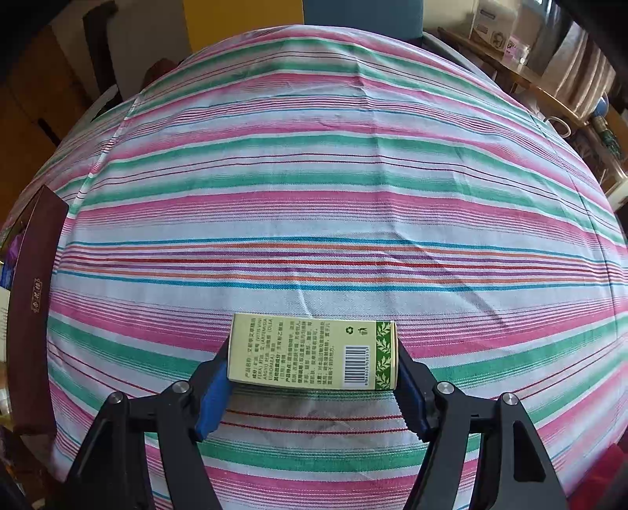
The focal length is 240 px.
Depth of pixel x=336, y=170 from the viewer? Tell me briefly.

166 mm from the camera.

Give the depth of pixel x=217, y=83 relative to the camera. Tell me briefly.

Somewhere near 217 mm.

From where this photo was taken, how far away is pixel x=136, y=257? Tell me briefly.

The depth is 145 mm.

